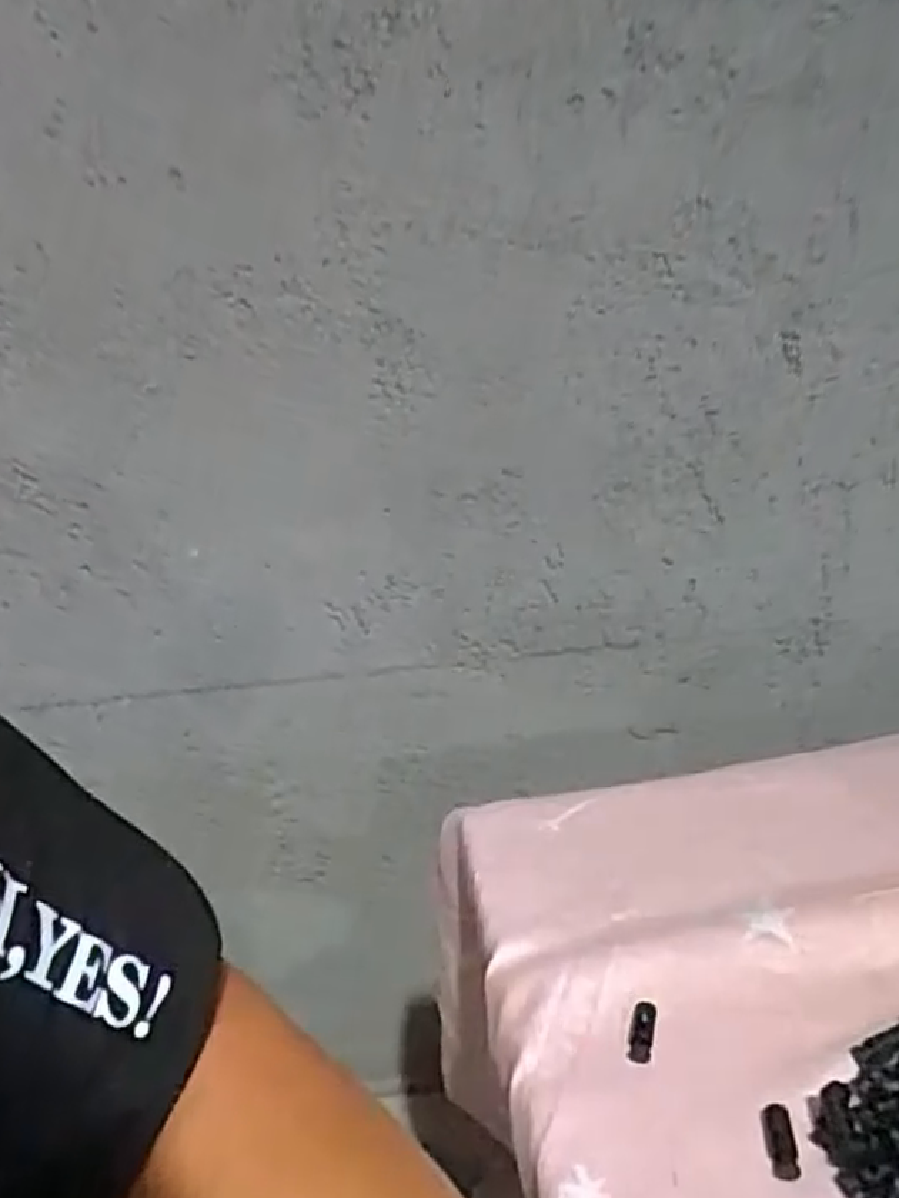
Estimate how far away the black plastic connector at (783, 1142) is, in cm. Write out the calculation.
Edges: (771, 1104), (789, 1181)
True size ≈ 2.9 cm
Apparent size = √((789 − 771)² + (1181 − 1104)²) = 79 px
Focal length ≈ 960 px
Depth = focal length × true size ÷ apparent size = 960 × 2.9 ÷ 79 = 35.2 cm
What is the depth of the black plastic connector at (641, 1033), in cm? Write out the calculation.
Edges: (646, 1001), (637, 1064)
True size ≈ 2.6 cm
Apparent size = √((646 − 637)² + (1064 − 1001)²) = 64 px
Depth = focal length × true size ÷ apparent size = 960 × 2.6 ÷ 64 = 39.0 cm
